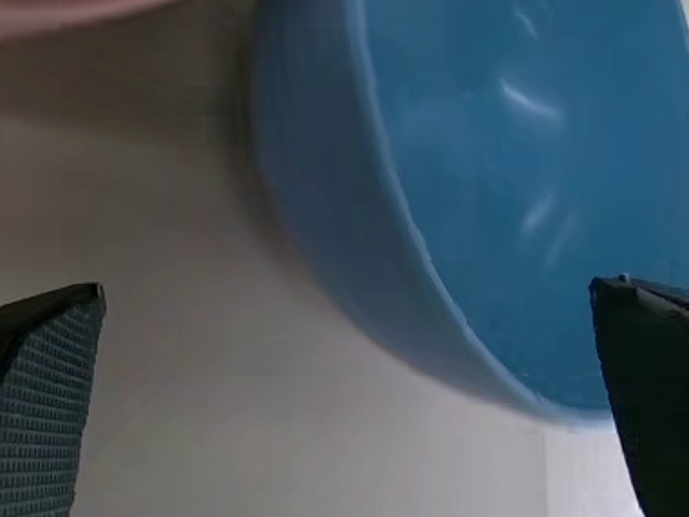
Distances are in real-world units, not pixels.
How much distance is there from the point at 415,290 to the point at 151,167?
0.056 meters

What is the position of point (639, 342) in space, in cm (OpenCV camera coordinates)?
(3.7, 1.0, 9.2)

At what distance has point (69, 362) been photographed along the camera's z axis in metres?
0.086

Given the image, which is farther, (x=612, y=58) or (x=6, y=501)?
(x=612, y=58)

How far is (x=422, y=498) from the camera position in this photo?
19.2 cm

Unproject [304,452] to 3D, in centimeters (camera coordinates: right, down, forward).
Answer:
(-0.9, 4.3, 15.9)

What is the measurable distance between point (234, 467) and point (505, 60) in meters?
0.132

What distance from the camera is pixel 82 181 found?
12.0 cm

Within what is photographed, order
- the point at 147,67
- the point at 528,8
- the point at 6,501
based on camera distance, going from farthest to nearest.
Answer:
the point at 528,8, the point at 147,67, the point at 6,501

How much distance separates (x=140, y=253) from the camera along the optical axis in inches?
5.03

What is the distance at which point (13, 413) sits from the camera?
70 millimetres

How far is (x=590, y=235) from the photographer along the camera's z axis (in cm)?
20.1

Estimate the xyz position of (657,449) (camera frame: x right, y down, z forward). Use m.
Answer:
(0.037, 0.022, 0.088)

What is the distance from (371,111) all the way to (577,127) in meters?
0.124

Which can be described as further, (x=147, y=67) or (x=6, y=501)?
(x=147, y=67)

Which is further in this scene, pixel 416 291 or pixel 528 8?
pixel 528 8

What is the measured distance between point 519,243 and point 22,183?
133 millimetres

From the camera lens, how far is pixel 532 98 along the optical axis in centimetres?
20.6

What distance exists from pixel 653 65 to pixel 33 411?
18.8cm

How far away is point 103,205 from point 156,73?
0.029 meters

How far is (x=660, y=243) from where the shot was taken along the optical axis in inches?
7.77

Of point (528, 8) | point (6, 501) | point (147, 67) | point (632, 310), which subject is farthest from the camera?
point (528, 8)

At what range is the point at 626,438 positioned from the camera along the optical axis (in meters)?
0.097
